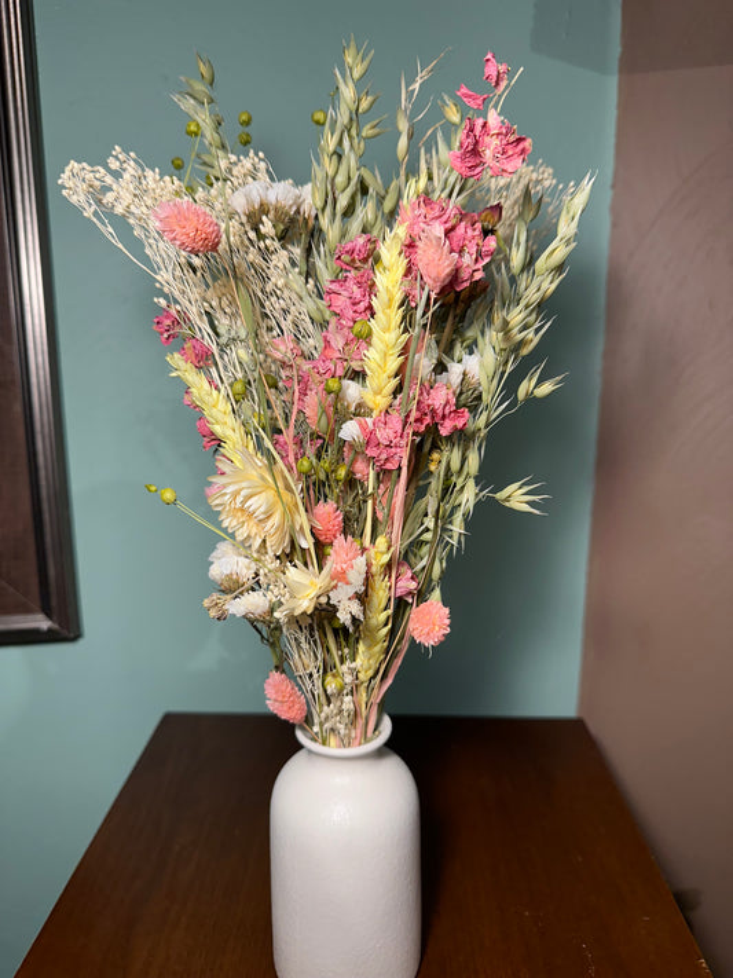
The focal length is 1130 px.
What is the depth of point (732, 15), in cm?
68.1
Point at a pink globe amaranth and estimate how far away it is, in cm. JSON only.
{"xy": [187, 226], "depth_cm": 55.3}
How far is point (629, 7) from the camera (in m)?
0.83
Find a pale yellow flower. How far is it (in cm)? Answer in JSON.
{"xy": [257, 504], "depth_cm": 56.2}
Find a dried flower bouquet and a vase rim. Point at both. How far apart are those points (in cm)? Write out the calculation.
Dried flower bouquet: at (347, 365), depth ≈ 59.2 cm
Vase rim: at (347, 750), depth ≈ 62.0 cm
Offset in the image plane ≈ 20.7 cm
Depth offset = 62.0 - 59.2 = 2.8 cm
Distance = √(offset in the image plane² + depth offset²) = √(20.7² + 2.8²) = 20.9 cm
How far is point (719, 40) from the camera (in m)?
0.70
